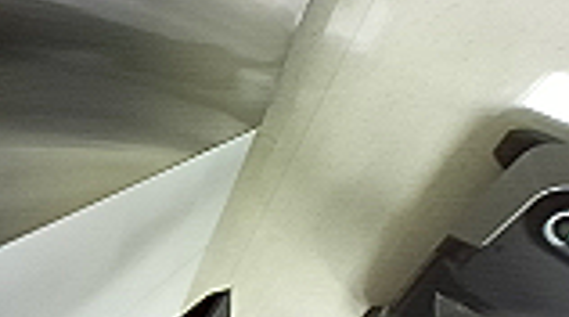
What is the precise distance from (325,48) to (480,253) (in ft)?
1.774

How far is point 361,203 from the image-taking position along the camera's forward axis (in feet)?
2.843

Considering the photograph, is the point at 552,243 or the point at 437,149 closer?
the point at 552,243

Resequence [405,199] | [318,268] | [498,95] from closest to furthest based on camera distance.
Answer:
1. [498,95]
2. [405,199]
3. [318,268]

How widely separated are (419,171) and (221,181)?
1.665 ft

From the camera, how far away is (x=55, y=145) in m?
0.240

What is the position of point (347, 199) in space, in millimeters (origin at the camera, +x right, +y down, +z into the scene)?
(171, 113, 882)

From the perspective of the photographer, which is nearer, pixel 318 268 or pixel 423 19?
pixel 423 19

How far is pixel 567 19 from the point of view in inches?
22.94

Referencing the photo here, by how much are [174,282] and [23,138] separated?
0.914 metres

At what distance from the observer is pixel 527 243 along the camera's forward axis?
1.496 feet

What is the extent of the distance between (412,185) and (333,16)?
1.458ft

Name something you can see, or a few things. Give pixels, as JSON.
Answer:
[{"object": "grey blurred panel", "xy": [117, 102]}]

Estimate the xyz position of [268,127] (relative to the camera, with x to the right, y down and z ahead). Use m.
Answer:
(-0.046, -0.087, 0.924)

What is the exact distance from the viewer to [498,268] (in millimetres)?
487

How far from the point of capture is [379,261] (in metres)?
0.896

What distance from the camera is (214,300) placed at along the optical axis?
11.2 centimetres

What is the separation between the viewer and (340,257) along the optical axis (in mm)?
952
